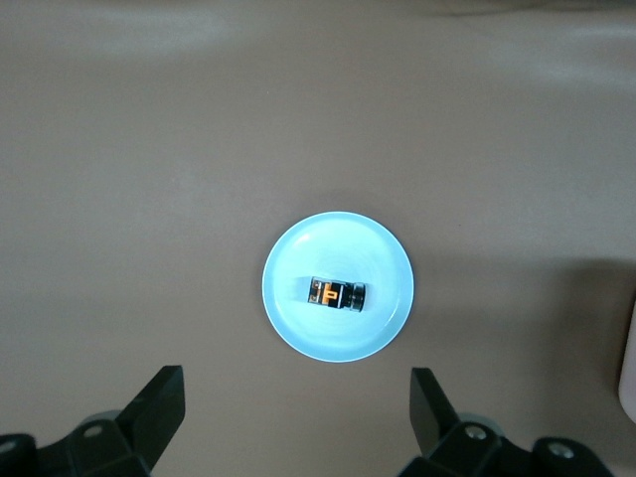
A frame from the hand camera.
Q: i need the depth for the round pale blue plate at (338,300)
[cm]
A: The camera is 45.3 centimetres from the round pale blue plate at (338,300).
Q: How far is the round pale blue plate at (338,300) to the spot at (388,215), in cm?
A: About 12.6 centimetres.
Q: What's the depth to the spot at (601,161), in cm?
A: About 47.6 centimetres from the camera.
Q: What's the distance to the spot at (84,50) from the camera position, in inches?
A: Estimated at 19.5 inches.
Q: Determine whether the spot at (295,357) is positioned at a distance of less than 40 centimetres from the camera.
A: no
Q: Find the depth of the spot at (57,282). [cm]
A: 50.4 centimetres.
